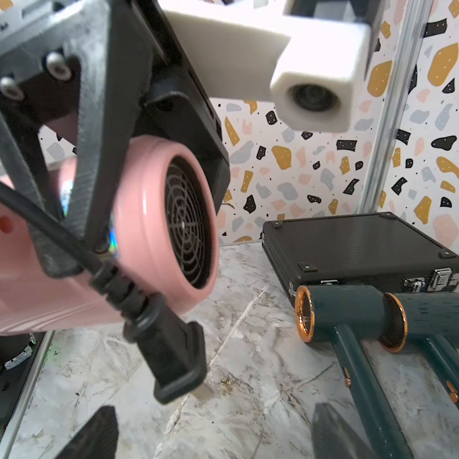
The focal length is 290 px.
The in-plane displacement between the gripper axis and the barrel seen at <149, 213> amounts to 0.022 metres to the left and 0.058 metres up.
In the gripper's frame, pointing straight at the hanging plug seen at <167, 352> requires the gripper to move up.
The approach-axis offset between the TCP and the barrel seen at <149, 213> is 0.025 metres.
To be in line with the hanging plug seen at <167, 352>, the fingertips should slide 0.016 metres to the left.
